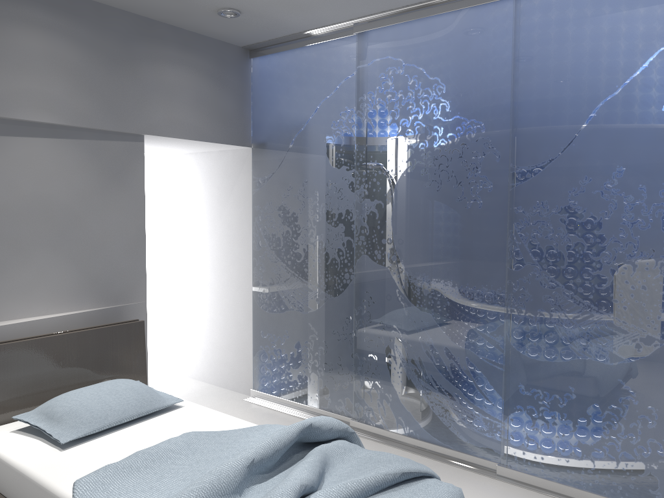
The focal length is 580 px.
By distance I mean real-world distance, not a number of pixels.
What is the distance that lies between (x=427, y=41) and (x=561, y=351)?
1.94 m

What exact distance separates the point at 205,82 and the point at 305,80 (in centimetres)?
71

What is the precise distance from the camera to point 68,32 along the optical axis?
3.30 meters

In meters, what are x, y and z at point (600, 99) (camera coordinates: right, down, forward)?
(1.33, -0.74, 2.85)

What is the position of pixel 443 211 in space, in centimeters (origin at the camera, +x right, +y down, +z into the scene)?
(67, -23, 345)

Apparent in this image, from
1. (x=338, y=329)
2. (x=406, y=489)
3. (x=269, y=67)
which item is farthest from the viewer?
(x=269, y=67)

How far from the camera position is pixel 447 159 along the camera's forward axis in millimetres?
3412

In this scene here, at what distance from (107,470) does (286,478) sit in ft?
2.42

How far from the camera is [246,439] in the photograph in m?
2.67

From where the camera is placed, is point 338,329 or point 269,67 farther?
point 269,67

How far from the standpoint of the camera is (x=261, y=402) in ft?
14.8

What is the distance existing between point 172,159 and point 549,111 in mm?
3361

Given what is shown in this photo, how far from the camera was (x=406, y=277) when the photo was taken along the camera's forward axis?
3.63 meters

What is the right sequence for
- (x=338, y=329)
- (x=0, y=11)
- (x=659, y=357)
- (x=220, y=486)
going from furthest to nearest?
(x=338, y=329), (x=0, y=11), (x=659, y=357), (x=220, y=486)

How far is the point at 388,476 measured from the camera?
2191 millimetres

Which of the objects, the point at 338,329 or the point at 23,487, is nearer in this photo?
the point at 23,487

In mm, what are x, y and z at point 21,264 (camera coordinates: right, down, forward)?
(-1734, 85, 3206)

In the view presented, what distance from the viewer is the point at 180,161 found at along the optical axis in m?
5.09

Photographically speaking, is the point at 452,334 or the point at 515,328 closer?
the point at 515,328

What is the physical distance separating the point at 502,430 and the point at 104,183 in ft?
9.18

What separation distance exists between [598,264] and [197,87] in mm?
2844

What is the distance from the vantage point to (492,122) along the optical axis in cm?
323

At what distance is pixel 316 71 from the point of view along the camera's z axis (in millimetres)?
4041
